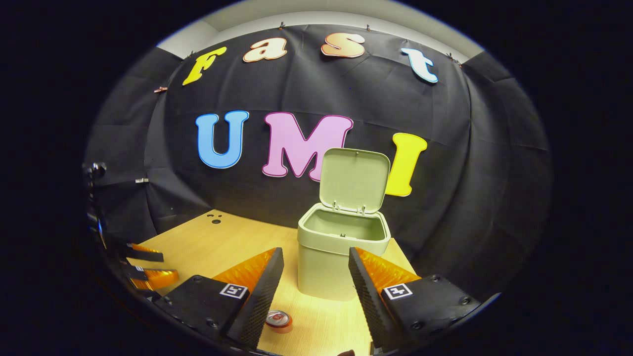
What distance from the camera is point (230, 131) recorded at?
0.594 meters

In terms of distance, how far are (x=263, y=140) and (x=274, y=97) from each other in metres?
0.218

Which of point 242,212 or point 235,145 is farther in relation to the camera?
point 242,212

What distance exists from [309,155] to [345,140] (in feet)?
0.515

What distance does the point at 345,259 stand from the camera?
0.954 feet

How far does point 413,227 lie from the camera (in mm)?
675

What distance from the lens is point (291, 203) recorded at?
726 millimetres

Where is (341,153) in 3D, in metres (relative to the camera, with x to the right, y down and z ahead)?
(0.069, -0.098, 0.441)

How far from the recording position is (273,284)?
0.095 metres

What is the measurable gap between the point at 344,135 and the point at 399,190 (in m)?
0.358

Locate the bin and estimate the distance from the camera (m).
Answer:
(321, 267), 0.314 m

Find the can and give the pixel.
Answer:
(278, 319)

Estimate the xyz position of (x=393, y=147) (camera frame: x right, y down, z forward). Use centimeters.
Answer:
(30.4, -16.3, 56.5)

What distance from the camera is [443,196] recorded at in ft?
1.915

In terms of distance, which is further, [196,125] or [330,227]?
[196,125]

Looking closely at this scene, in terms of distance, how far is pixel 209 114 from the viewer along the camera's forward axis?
0.552 m

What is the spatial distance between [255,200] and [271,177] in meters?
0.179

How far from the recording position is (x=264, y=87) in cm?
53.5
